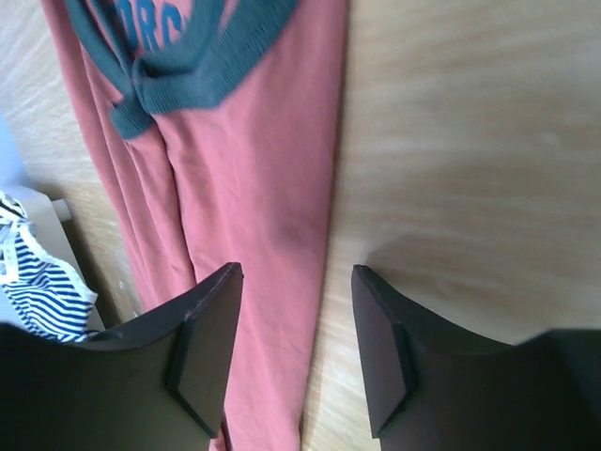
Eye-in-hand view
Could you tell me how far apart the spot at x=42, y=67 and the spot at x=42, y=287 really are? ~28.1 cm
Checking: how far is the spot at x=470, y=176 from my camera right now? ~10.6 cm
How far from the camera would you say the spot at x=42, y=287 is? ~47.8 cm
How far off is the spot at x=432, y=241 from whoever took this picture? ~12.3 cm
From where this photo was taken, how far away is the spot at x=42, y=67? ~35.2 cm
